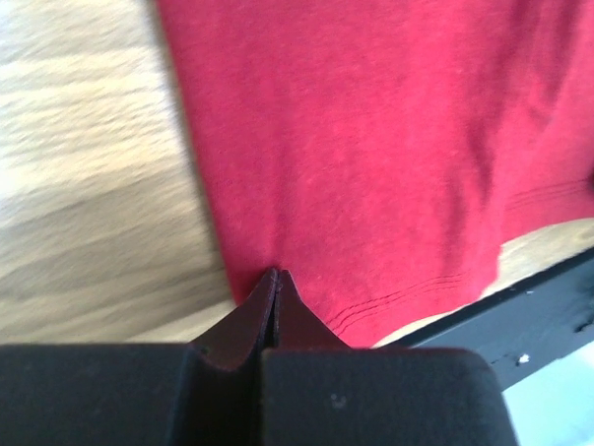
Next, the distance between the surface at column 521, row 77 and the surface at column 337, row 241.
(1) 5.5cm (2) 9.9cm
(2) 9.9cm
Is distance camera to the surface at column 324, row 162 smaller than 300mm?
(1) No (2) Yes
(2) Yes
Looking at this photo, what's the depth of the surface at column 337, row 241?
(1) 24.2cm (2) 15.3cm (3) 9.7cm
(2) 15.3cm
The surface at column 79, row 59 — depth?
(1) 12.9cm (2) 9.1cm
(2) 9.1cm
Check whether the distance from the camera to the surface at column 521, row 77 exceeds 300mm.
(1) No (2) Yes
(1) No
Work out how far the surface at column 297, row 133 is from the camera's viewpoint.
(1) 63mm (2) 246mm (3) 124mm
(3) 124mm
